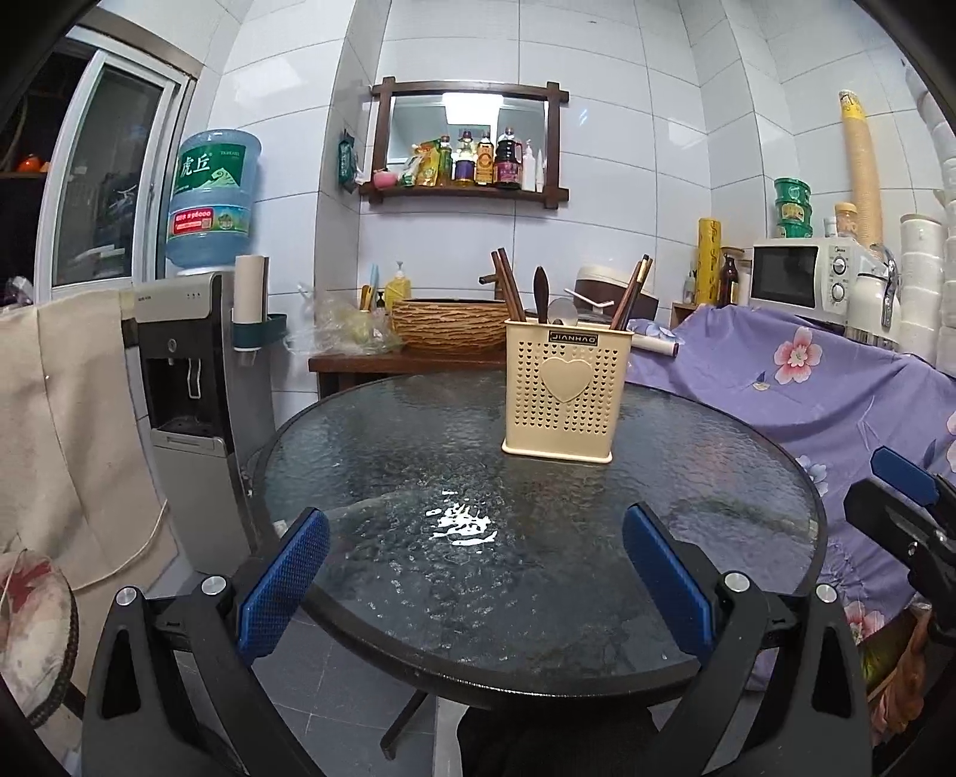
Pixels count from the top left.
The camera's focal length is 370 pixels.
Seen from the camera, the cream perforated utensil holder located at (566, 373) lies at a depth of 39.2 centimetres.
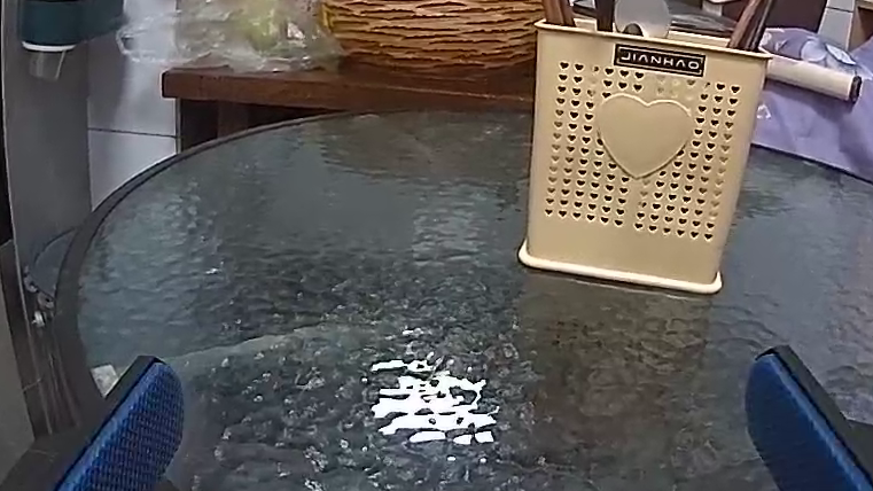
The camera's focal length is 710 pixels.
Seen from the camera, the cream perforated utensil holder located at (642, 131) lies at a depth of 41.0 centimetres.
